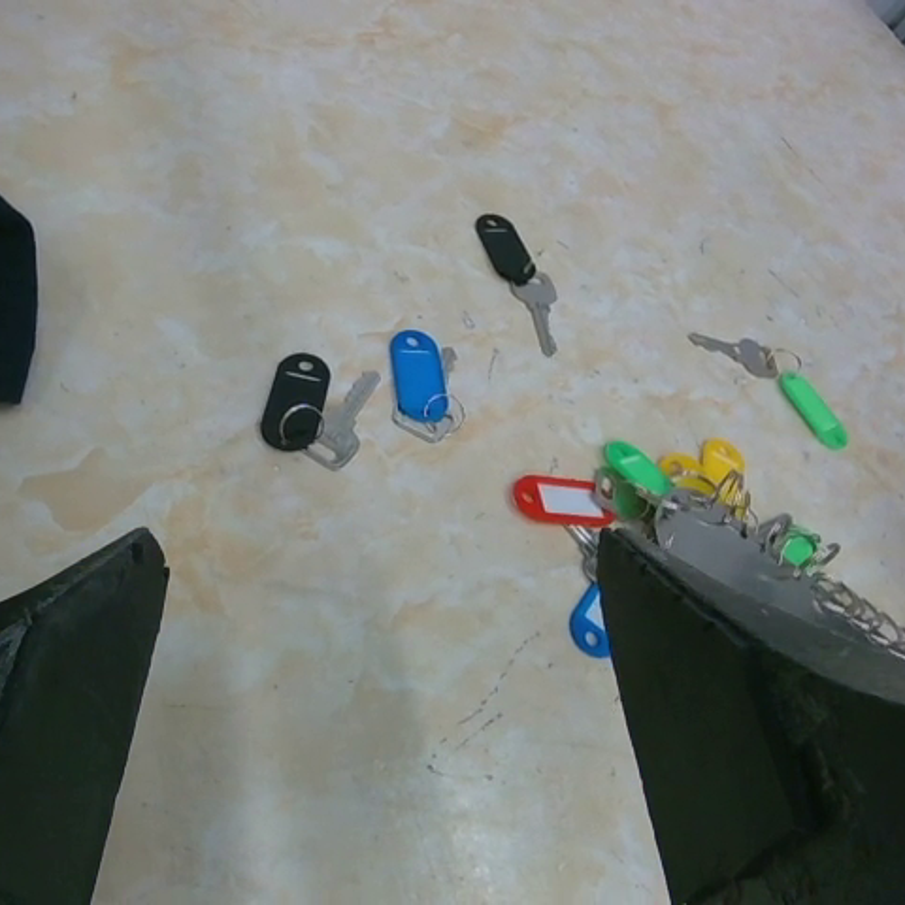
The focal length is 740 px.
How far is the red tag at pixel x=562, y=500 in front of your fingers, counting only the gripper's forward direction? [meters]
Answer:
about 0.104 m
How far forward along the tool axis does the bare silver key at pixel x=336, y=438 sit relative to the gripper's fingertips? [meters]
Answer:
about 0.113 m
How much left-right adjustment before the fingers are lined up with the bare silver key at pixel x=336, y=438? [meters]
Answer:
left: 0.018 m
